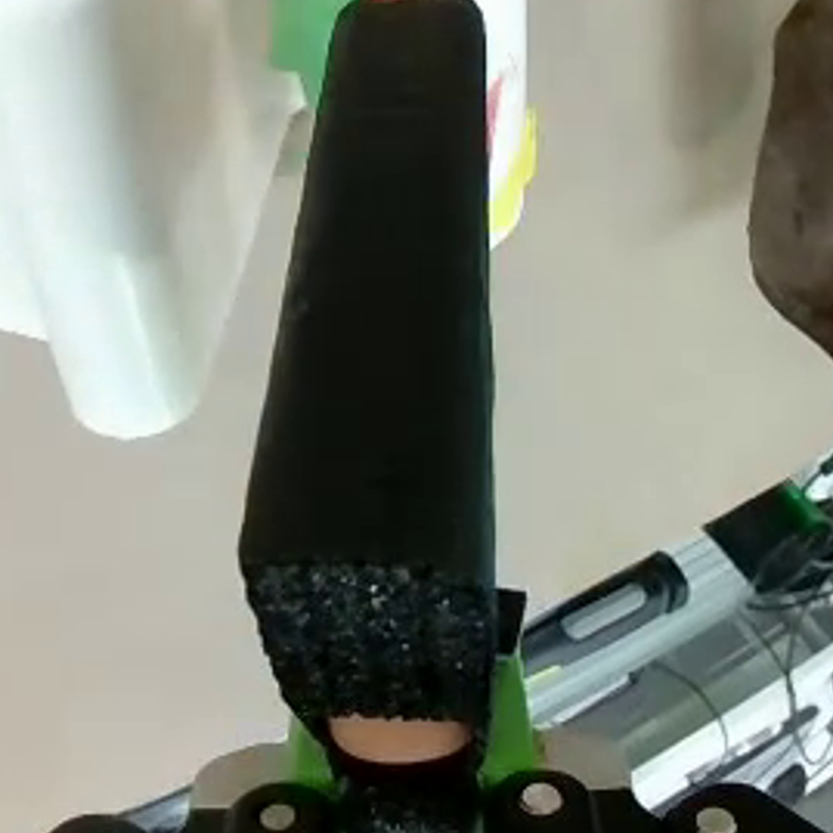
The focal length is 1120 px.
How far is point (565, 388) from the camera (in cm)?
42.0
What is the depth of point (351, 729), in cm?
10.1
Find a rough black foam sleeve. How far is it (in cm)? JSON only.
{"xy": [366, 531], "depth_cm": 8.3}
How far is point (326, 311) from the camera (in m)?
0.098
